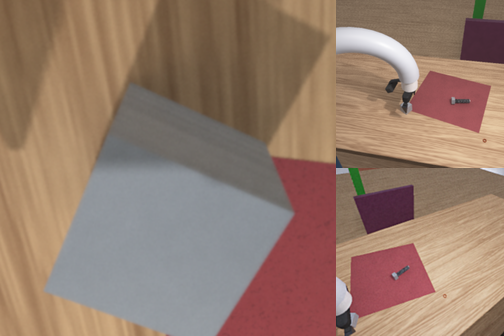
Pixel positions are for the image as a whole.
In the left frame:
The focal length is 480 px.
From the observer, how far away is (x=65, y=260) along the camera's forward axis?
9.2 centimetres

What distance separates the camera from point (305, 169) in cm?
12.2

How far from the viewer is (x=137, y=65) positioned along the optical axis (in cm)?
11.4

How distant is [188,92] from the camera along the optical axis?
116 millimetres

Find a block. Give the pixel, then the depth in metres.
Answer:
[171, 220], 0.088 metres

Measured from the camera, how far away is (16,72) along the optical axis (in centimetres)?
11.5

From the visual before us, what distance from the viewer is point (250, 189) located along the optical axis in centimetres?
8.7
